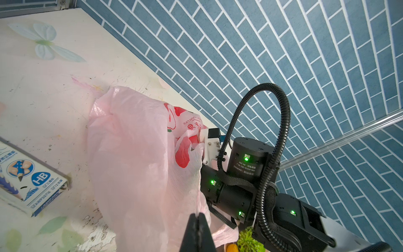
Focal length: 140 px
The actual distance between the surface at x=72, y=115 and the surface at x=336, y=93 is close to 88 centimetres.
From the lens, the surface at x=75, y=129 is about 26 centimetres away.
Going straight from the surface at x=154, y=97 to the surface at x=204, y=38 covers 26 centimetres.
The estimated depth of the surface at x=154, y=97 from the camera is 47 centimetres.
